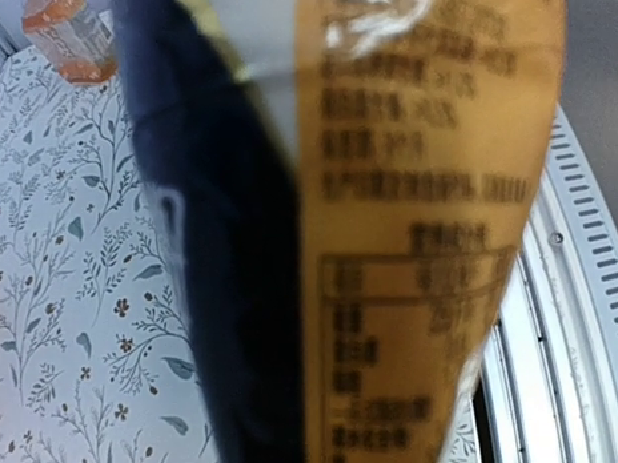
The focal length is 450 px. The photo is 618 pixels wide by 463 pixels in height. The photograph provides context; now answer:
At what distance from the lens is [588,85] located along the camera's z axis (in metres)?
0.361

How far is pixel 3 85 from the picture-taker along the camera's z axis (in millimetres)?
662

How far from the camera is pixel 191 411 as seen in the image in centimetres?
31.7

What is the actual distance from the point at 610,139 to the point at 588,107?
0.131 ft

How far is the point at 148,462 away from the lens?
304mm

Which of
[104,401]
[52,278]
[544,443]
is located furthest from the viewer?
[52,278]

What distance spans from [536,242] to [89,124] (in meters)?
0.511

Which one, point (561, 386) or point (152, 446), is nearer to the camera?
point (561, 386)

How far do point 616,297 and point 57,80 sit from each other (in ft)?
2.452

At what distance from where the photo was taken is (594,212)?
1.005ft

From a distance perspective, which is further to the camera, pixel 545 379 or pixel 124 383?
pixel 124 383

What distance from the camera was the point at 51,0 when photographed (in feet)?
1.433

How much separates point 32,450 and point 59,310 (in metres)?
0.138

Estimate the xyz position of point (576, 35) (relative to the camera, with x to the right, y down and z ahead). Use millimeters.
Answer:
(285, -207, 394)

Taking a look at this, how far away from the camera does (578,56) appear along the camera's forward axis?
1.246ft

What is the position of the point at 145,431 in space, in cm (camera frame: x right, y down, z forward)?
(-12.7, 15.7, 31.7)

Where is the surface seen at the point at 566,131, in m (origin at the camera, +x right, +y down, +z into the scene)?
(0.225, -0.086, 0.346)

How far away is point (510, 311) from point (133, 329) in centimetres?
29.9

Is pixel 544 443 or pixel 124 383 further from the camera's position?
pixel 124 383

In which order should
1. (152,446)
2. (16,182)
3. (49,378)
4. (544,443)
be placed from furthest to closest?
1. (16,182)
2. (49,378)
3. (152,446)
4. (544,443)

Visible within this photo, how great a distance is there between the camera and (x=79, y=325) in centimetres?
37.8

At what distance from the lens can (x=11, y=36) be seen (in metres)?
0.746

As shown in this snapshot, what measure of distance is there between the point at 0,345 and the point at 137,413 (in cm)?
19.8
